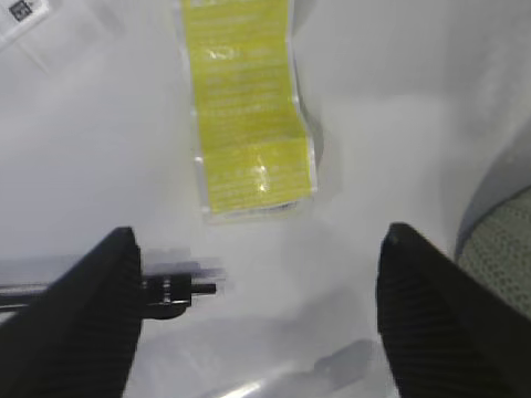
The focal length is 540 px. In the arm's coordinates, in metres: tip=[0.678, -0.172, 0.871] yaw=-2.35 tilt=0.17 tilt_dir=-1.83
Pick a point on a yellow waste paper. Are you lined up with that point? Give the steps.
Yellow waste paper: at (239, 71)
Where the gripper would land: (229, 151)
Gap right in the picture ~ 0.006 m
Gap up in the picture ~ 0.020 m
Picture right, in the arm's axes = (cos(yaw), sin(yaw)) = (cos(-2.35), sin(-2.35)) = (-0.703, -0.711)
Picture up, in the arm's axes = (-sin(yaw), cos(yaw)) = (0.711, -0.703)
Move = gap right * picture right + gap up * picture up = 0.006 * (-0.703, -0.711) + 0.020 * (0.711, -0.703) = (0.010, -0.018) m
Goal = tip + move = (0.678, -0.172) + (0.010, -0.018) = (0.688, -0.190) m
Distance to move = sqrt(0.010**2 + (-0.018)**2) = 0.021 m
Lined up (within 0.02 m)? 0.021 >= 0.02, so no
